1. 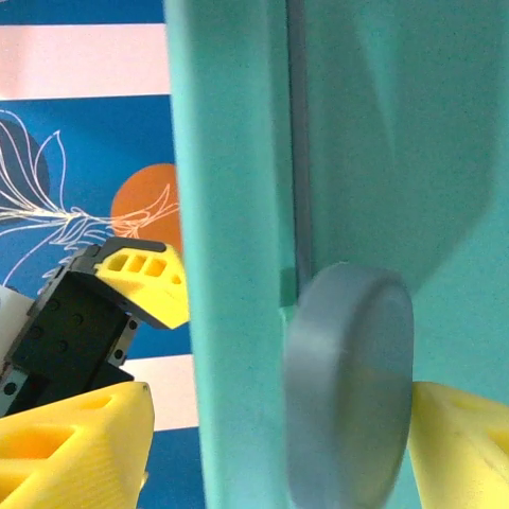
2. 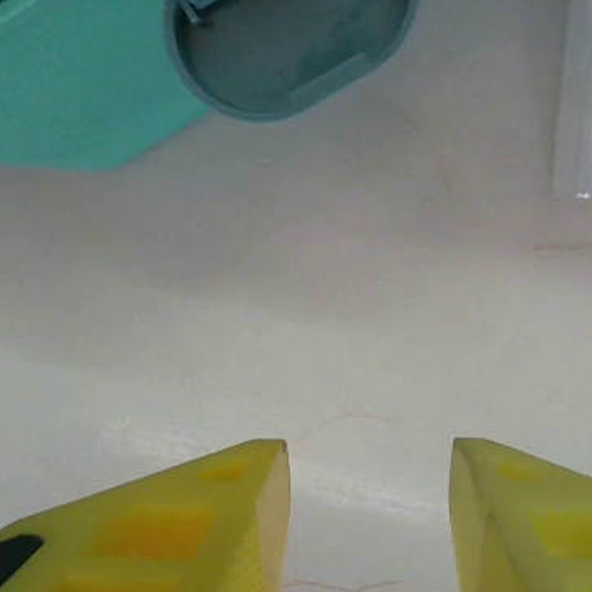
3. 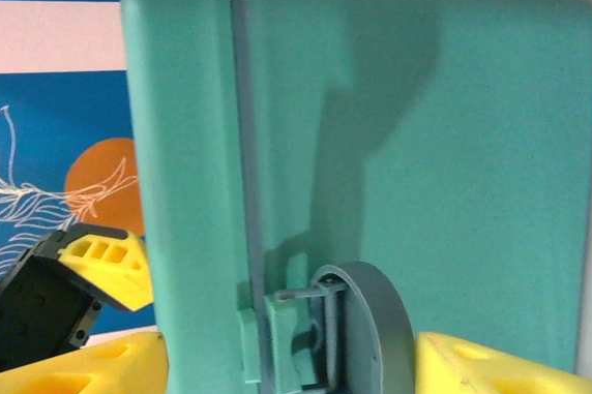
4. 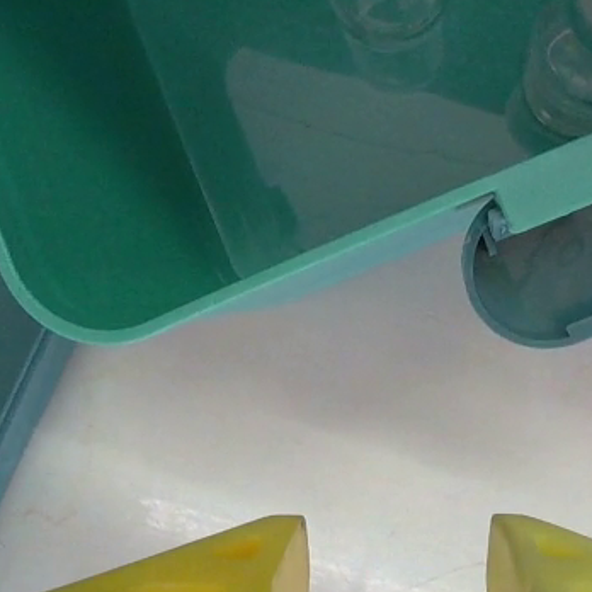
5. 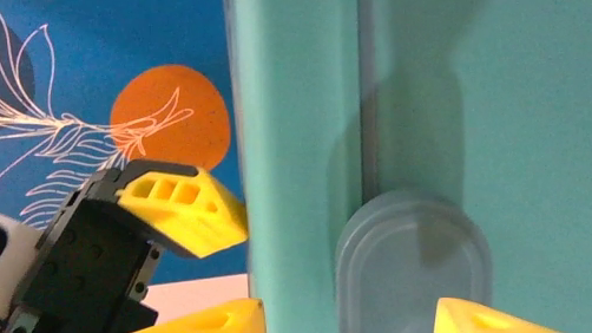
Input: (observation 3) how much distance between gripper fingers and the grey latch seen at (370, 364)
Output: about 2.0 cm
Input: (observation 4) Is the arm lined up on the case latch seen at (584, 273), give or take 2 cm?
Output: no
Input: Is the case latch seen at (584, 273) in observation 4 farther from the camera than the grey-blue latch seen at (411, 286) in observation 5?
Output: yes
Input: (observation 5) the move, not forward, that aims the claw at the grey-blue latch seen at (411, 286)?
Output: 1.3 cm to the right / 0.1 cm up
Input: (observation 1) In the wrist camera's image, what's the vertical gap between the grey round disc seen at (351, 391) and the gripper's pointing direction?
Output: 1.8 cm up
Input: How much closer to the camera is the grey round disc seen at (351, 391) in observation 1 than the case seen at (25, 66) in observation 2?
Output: 5.0 cm
